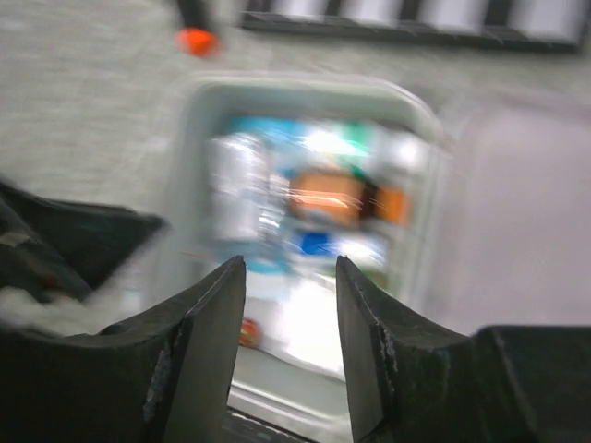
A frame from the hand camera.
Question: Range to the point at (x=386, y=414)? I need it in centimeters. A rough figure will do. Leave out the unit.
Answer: 6

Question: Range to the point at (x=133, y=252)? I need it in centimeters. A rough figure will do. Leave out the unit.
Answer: 27

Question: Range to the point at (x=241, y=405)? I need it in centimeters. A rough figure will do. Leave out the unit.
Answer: 38

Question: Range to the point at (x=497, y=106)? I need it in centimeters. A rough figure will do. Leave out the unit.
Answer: 32

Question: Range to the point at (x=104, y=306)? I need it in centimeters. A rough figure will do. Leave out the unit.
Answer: 45

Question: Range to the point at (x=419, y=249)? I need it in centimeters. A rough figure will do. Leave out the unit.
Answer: 30

